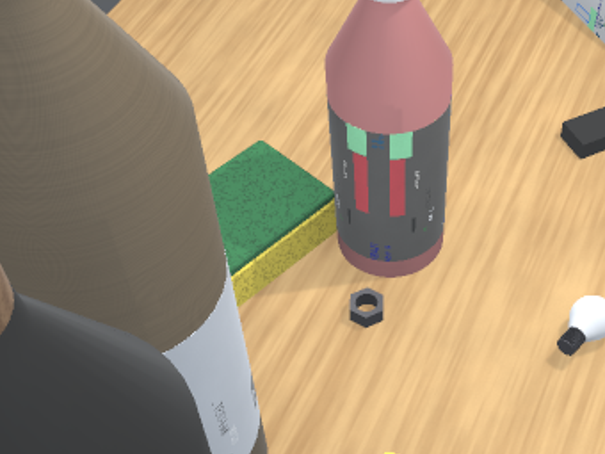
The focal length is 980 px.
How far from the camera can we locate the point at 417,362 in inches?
21.51

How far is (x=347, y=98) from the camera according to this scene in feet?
1.628

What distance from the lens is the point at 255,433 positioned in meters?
0.474

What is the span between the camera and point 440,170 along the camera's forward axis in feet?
1.771

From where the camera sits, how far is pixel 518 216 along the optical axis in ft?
2.012

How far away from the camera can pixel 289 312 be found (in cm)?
57.7

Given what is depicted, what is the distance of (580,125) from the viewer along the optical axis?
64.5cm

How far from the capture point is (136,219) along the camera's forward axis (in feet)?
1.063

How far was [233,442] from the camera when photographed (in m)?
0.450
